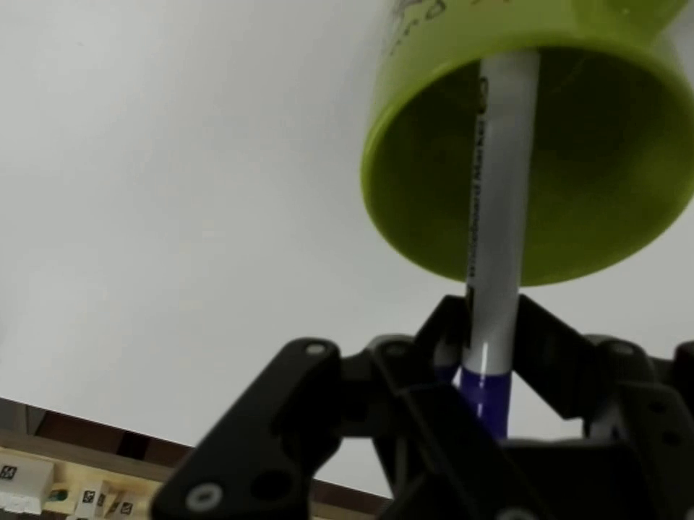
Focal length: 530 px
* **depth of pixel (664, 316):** 33.3 centimetres
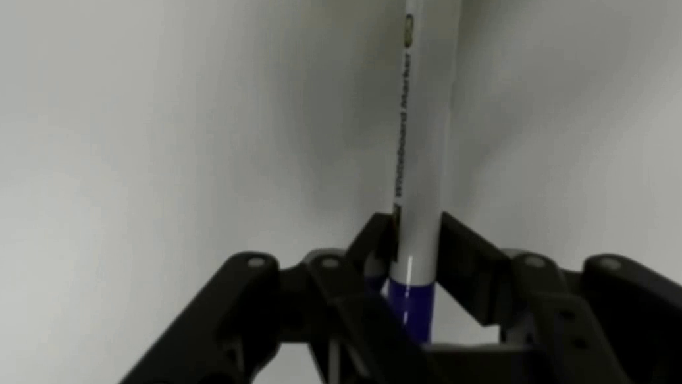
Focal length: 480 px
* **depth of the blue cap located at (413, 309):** 10.0 centimetres
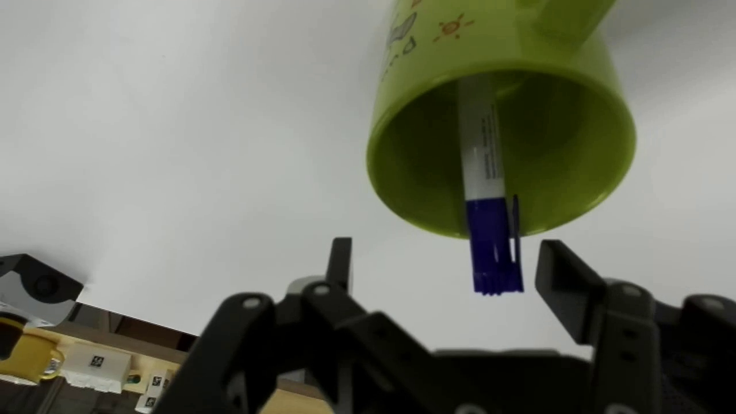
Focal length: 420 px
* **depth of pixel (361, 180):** 30.4 centimetres
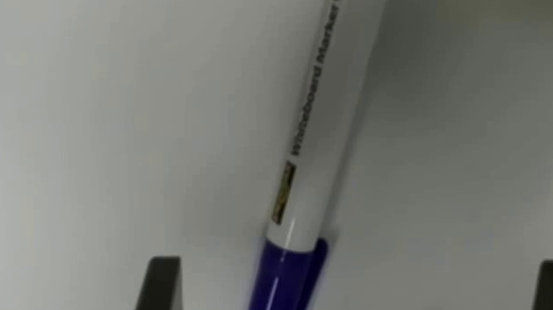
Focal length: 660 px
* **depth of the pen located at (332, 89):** 18.8 centimetres
